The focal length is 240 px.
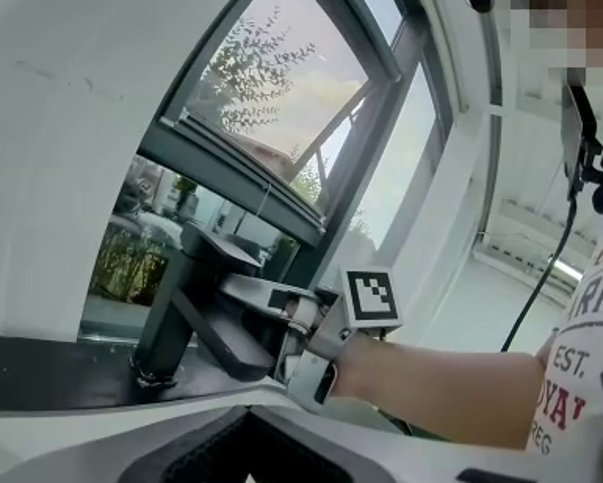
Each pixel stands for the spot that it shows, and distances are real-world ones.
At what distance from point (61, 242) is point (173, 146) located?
1.224 ft

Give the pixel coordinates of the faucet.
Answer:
(176, 309)

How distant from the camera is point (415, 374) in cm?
20.3

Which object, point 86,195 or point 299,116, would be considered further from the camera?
point 299,116

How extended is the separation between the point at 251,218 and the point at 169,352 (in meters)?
0.644

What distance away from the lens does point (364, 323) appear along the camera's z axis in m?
0.210

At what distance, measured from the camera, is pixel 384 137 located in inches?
40.53

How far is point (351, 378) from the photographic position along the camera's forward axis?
20.6 cm

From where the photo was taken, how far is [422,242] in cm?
163.0

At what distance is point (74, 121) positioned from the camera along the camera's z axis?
0.158m

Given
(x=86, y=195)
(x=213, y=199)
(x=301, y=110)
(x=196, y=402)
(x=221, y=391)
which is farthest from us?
(x=301, y=110)

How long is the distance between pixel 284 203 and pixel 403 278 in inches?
45.81

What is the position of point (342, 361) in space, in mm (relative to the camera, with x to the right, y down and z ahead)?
(43, 112, 211)

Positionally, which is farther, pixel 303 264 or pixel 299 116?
pixel 303 264

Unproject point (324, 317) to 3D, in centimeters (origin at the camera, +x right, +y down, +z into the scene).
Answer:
(2.3, 6.7, 20.8)

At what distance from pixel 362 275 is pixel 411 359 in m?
0.097

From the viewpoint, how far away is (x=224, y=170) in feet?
1.942

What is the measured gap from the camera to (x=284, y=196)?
77.0cm
